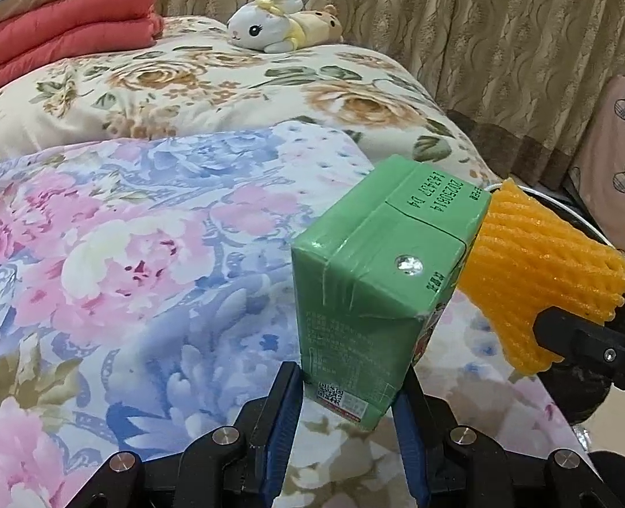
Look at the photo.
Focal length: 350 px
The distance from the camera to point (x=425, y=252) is 0.069 m.
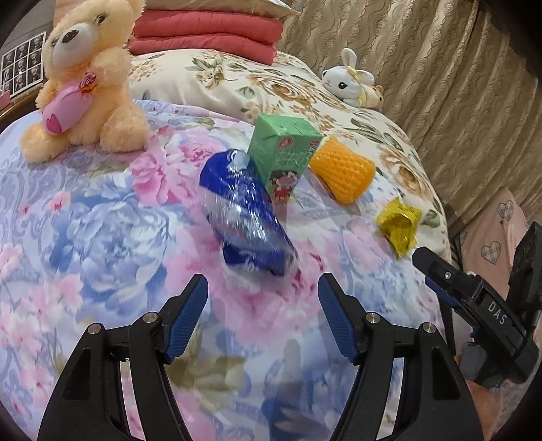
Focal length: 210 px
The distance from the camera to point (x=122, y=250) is 0.134 m.
